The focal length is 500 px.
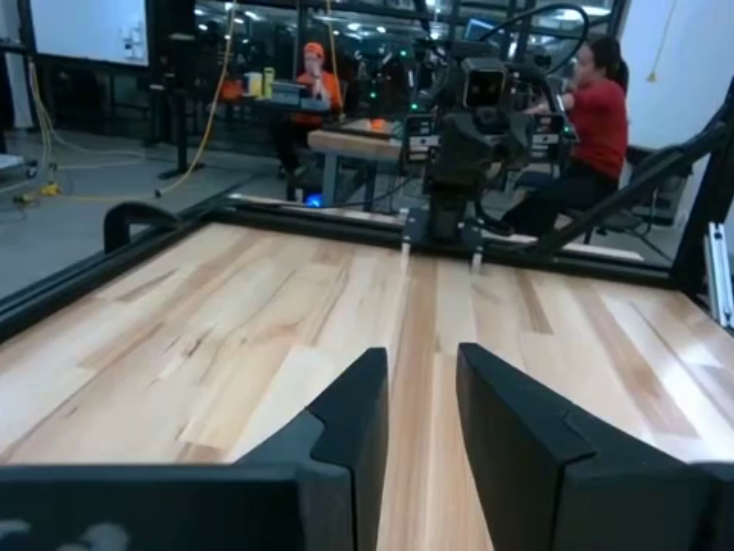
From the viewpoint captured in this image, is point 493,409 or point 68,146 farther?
point 68,146

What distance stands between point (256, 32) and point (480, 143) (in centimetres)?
403.4

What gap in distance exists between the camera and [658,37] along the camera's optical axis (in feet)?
13.10

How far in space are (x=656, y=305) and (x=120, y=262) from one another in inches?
26.96

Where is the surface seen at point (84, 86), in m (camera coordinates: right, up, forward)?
(-2.589, 1.733, 4.562)

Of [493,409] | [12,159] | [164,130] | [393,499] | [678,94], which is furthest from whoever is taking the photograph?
[164,130]

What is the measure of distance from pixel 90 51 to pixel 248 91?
1.46 meters

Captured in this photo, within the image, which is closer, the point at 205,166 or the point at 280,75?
the point at 280,75

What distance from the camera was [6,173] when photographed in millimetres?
3702

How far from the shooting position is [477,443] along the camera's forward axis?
0.287 feet

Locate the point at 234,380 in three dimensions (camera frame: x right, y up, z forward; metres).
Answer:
(-0.107, -0.085, 0.403)

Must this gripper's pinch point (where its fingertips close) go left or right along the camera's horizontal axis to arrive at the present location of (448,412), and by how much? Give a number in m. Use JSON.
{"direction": "right", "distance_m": 0.054}

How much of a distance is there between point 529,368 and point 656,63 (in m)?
4.61

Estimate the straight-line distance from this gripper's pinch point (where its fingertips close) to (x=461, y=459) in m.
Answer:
0.27

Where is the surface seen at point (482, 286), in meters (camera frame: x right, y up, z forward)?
(0.152, -0.015, 0.650)

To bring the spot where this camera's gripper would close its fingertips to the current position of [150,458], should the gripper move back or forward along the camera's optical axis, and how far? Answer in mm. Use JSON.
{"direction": "forward", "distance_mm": 205}

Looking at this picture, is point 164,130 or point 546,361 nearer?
point 546,361

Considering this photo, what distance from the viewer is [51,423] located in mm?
334

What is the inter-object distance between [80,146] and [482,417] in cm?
564.9

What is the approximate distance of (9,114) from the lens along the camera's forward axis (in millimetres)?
4261

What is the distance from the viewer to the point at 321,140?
204.8 cm

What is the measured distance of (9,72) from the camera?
4.18 meters

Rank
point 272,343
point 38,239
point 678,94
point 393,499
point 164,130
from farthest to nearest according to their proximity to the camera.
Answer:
point 164,130, point 678,94, point 38,239, point 272,343, point 393,499

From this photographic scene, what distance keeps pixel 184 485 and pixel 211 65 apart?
4.52 meters

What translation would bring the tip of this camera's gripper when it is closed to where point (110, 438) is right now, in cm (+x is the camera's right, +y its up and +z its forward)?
(-18.1, -8.7, 21.7)

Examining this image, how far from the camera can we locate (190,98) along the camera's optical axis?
414.3cm

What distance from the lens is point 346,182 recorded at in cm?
239.6
